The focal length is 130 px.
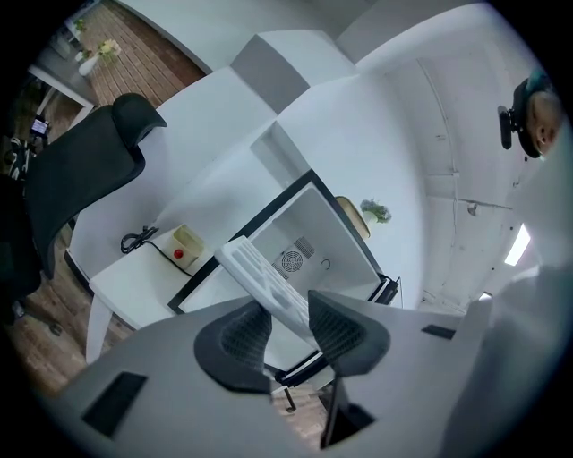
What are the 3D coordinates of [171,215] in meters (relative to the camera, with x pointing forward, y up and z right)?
(0.545, 0.057, -0.568)

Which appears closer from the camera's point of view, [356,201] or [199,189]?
[199,189]

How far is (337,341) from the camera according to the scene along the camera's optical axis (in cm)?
7.1

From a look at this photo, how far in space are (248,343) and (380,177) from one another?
47.40 inches

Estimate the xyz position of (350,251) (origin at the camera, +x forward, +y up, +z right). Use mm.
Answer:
(350, -70, 175)

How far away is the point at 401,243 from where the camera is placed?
1.17 m

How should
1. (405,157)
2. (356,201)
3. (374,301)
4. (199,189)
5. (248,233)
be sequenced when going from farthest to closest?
(405,157)
(356,201)
(199,189)
(374,301)
(248,233)

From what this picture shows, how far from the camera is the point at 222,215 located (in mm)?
656

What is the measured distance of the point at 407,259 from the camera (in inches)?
49.72

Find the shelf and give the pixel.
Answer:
(260, 272)

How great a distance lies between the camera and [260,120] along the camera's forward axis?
0.50 meters

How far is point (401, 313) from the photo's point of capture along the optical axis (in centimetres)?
5.6

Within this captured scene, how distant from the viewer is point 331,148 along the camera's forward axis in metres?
0.69

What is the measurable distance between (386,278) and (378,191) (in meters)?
0.81

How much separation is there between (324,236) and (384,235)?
3.236ft

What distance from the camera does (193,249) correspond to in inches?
15.65

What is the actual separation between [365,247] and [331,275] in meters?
0.24

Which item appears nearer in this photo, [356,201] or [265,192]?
[265,192]
